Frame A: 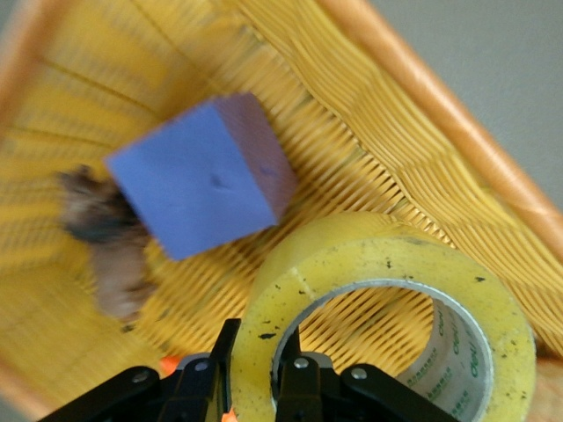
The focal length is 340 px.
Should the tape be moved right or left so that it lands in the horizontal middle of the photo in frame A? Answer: left
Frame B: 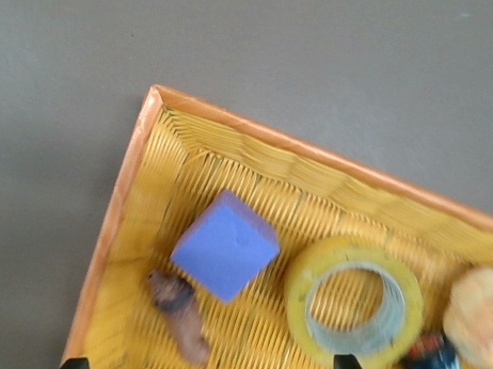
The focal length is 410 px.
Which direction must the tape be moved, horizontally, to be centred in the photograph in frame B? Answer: left
